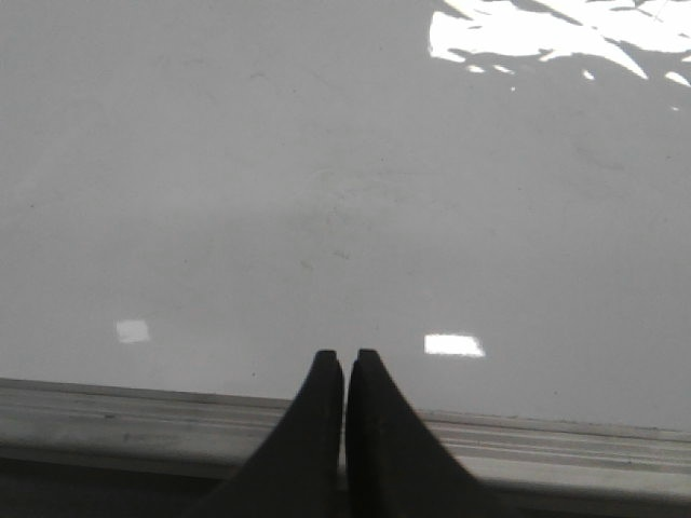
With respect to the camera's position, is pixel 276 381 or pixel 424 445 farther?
pixel 276 381

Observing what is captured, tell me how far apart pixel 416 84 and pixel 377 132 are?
2.1cm

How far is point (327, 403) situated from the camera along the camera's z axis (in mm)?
89

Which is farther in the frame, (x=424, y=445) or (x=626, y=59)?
(x=626, y=59)

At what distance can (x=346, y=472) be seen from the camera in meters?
0.105

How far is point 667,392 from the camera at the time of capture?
166 mm

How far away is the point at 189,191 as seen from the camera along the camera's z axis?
0.186 meters

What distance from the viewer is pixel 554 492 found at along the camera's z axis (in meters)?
0.157

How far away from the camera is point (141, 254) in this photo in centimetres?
18.5

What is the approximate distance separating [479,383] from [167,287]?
4.29 inches

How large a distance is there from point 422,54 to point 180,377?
0.137 metres

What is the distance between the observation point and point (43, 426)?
17.5 centimetres

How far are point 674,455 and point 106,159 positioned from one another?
20.9 centimetres

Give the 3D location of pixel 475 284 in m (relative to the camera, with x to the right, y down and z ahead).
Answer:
(0.042, 0.015, 0.174)

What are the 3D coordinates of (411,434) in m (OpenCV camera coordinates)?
(0.010, 0.030, 0.081)

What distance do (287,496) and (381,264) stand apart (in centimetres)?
11.7

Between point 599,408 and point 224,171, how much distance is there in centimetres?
14.5

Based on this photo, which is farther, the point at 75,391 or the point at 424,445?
the point at 75,391

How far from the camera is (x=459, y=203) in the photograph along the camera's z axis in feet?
0.580

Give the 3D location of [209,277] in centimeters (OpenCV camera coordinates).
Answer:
(-4.7, 1.4, 18.3)

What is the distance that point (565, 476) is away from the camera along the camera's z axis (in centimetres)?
15.8
